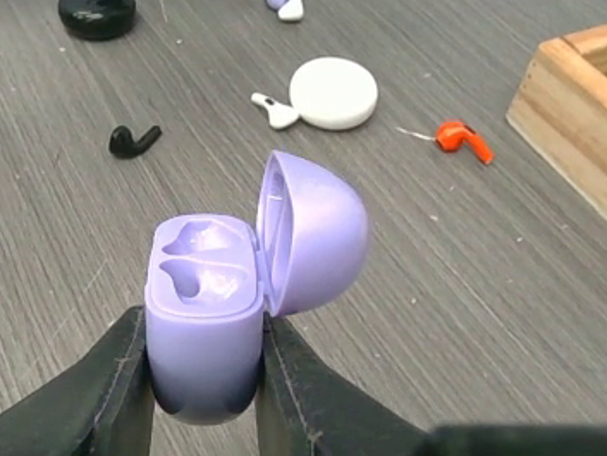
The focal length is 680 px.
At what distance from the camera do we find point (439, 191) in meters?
0.363

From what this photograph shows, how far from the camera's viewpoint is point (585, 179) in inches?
14.44

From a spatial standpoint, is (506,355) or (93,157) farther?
(93,157)

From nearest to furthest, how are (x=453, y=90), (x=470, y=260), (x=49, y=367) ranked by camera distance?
(x=49, y=367) < (x=470, y=260) < (x=453, y=90)

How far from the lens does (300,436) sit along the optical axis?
0.079 metres

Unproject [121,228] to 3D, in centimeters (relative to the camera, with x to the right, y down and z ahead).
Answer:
(-8.9, 0.0, 32.1)

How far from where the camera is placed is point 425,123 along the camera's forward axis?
39.7 cm

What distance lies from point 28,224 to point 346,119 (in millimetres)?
176

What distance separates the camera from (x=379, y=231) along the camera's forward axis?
341 mm

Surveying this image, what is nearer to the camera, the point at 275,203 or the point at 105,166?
the point at 275,203

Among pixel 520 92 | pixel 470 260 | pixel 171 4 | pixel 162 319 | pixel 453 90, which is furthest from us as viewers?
pixel 171 4

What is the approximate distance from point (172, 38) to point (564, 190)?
24.5cm

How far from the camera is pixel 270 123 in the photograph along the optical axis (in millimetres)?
379

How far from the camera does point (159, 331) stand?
0.109 metres

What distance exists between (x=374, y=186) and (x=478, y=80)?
11.9 centimetres

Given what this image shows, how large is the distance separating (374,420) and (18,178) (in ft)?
0.973

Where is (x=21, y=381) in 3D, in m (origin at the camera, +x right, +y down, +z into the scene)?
(-0.116, 0.063, 0.264)

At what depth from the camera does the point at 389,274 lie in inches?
12.75

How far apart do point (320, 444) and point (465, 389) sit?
0.750ft

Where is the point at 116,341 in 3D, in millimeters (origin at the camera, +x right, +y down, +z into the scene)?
(-34, 20, 118)

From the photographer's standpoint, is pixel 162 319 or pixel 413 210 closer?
pixel 162 319

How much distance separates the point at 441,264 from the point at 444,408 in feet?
0.245

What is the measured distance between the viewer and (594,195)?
365 mm
